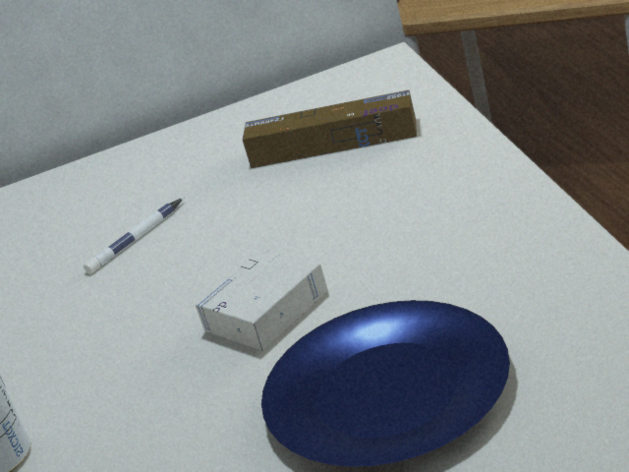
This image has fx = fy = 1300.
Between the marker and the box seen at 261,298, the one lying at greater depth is the marker.
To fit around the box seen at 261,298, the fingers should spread 109 mm.
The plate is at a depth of 1096 mm.
